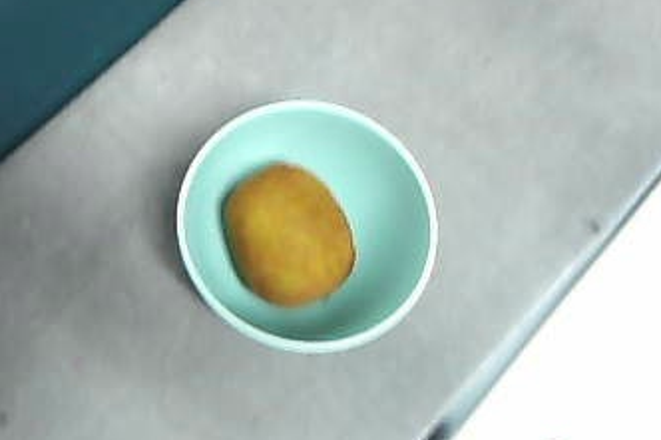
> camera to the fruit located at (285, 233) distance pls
Around 0.422 metres
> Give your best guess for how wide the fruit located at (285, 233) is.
Around 0.057 metres
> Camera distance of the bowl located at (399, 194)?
Around 0.435 metres
